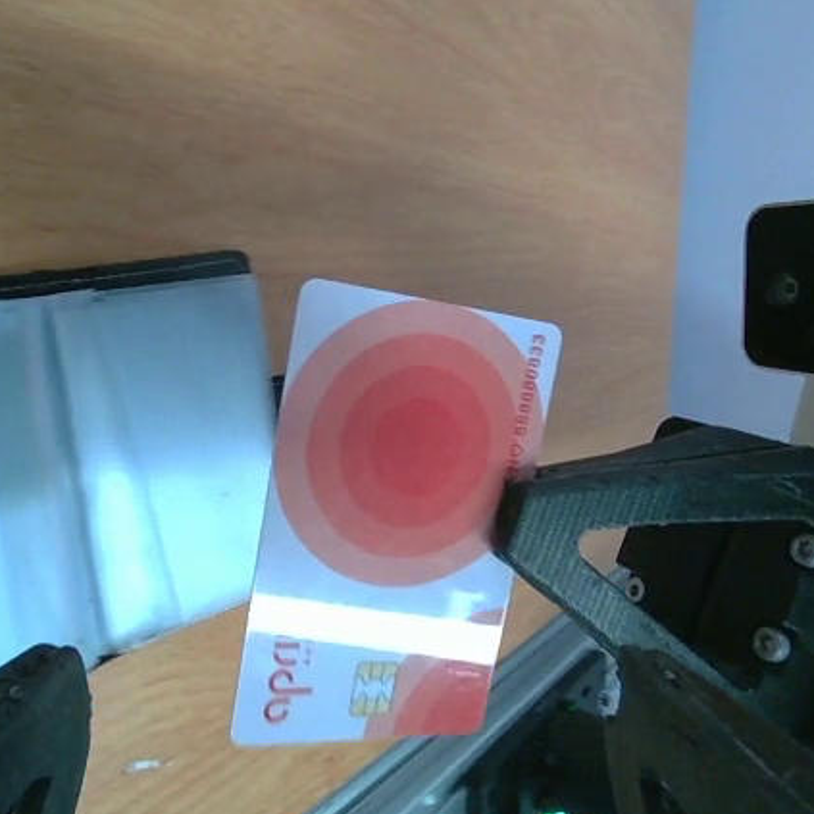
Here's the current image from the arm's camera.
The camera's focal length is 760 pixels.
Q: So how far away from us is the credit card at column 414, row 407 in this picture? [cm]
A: Roughly 13.5 centimeters
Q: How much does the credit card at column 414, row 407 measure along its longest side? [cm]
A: Roughly 8.4 centimeters
